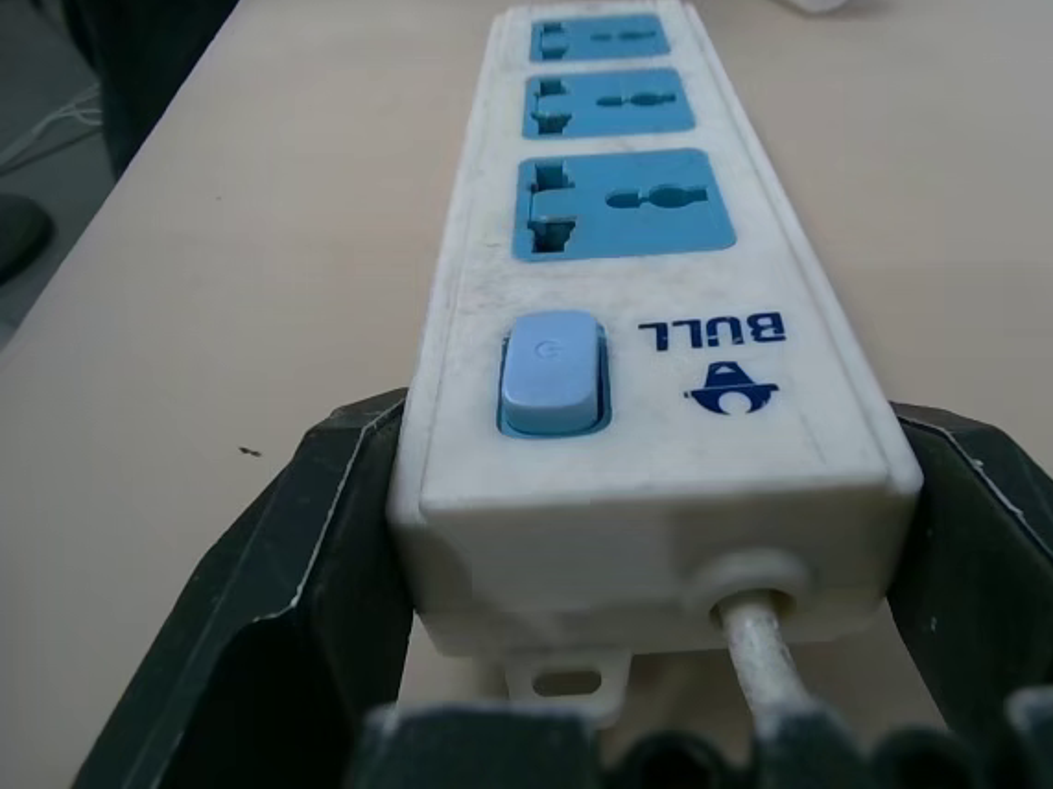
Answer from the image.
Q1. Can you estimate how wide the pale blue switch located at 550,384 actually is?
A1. Around 11 millimeters

